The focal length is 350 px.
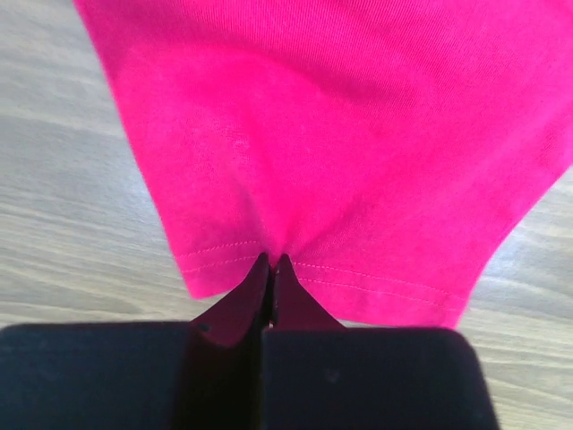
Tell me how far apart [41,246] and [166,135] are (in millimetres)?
79

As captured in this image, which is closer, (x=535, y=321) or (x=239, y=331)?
(x=239, y=331)

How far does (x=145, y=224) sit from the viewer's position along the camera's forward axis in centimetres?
15.3

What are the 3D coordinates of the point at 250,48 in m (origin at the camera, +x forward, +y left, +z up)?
(0.127, 0.014, 0.063)

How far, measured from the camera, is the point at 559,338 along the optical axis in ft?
0.602

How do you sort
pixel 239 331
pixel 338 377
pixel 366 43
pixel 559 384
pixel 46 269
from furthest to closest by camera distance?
pixel 559 384
pixel 46 269
pixel 366 43
pixel 239 331
pixel 338 377

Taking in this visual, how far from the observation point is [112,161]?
0.469ft

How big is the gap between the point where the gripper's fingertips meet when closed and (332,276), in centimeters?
3.2

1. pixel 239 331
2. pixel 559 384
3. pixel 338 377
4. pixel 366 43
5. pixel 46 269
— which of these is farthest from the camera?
pixel 559 384

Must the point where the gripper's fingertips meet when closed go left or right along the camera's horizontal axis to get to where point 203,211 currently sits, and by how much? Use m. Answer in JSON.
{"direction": "left", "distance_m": 0.031}

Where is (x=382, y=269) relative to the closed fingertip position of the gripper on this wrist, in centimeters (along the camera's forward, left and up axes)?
(1.5, -5.0, -0.7)

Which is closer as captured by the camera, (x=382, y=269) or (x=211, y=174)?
(x=211, y=174)

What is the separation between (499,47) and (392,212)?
7.3cm

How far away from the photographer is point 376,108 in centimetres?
13.8

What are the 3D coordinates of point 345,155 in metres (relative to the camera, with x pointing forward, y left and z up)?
(0.145, -0.023, 0.027)

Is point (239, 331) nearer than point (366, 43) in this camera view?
Yes

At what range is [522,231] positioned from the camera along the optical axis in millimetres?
161

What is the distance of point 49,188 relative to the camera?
14.6 cm

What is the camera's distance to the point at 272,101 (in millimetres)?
137

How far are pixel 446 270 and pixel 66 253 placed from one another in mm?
176

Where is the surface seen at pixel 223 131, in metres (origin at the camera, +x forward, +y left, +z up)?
(0.138, 0.026, 0.035)

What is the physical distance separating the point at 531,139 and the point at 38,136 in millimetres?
200

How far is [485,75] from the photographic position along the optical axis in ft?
0.435

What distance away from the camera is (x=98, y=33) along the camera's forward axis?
0.125 metres

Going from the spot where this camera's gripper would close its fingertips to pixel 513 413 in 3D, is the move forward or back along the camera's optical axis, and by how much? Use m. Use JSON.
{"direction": "forward", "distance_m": 0.053}
